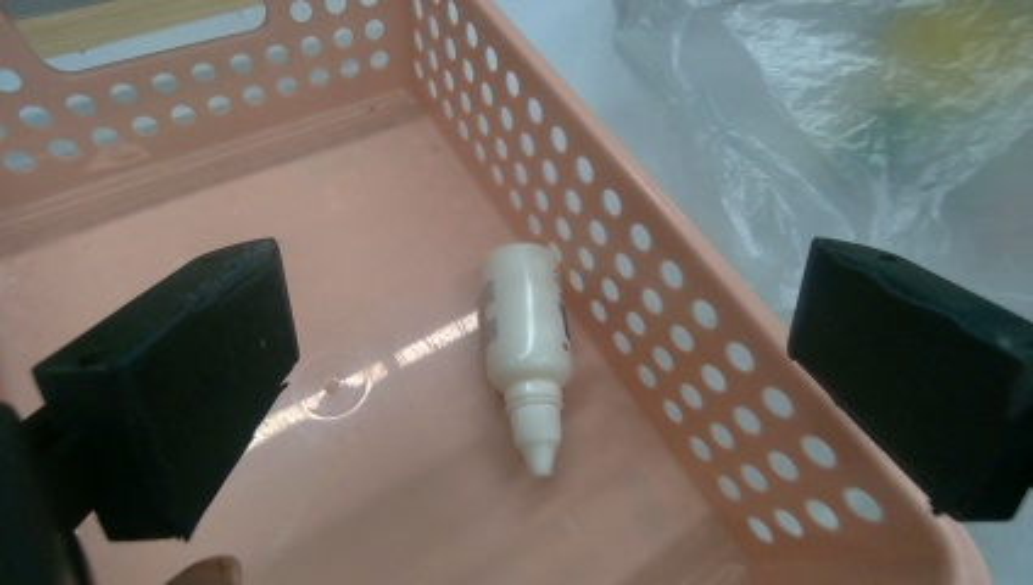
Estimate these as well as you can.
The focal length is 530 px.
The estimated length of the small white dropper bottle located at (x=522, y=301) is 8.3 cm.
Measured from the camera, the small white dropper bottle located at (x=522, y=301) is 18.8 cm away.
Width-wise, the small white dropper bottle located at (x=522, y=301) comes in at 2.8 cm.
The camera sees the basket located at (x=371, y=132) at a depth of 25.9 cm.
